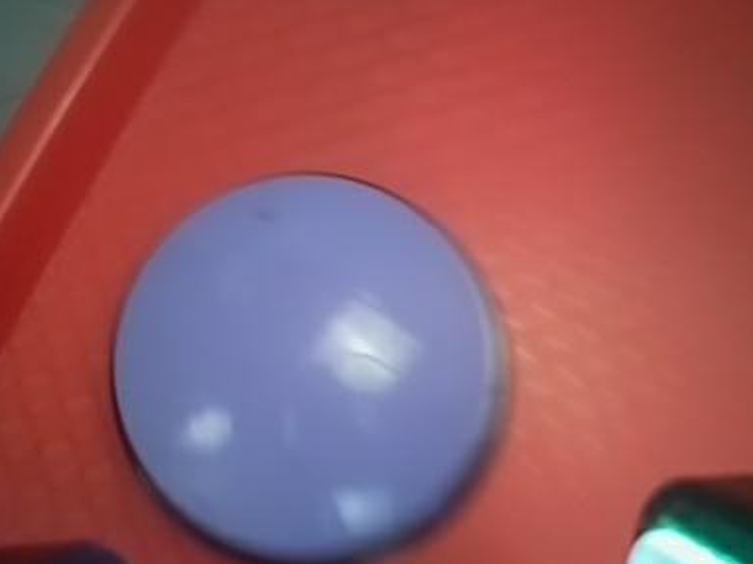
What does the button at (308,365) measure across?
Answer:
7.1cm
